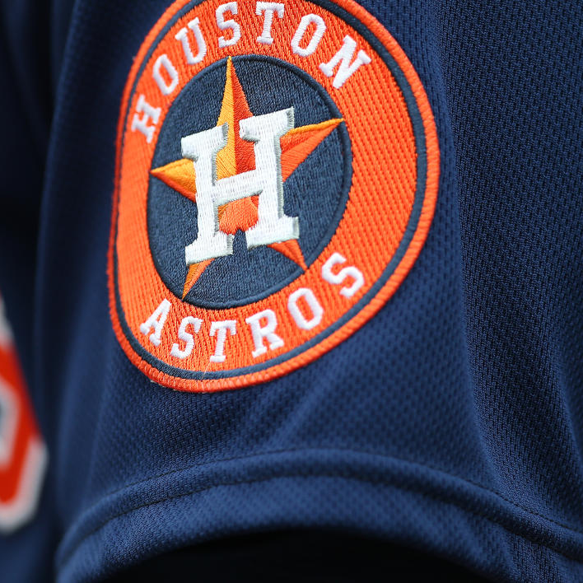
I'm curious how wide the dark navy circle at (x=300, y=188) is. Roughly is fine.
About 5 centimetres.
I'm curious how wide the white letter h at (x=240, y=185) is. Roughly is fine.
About 3 centimetres.
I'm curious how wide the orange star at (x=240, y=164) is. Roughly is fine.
About 5 centimetres.
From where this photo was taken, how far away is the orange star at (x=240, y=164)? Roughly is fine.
About 32 centimetres.
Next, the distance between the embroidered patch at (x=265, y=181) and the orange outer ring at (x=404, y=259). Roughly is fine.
About 3 centimetres.
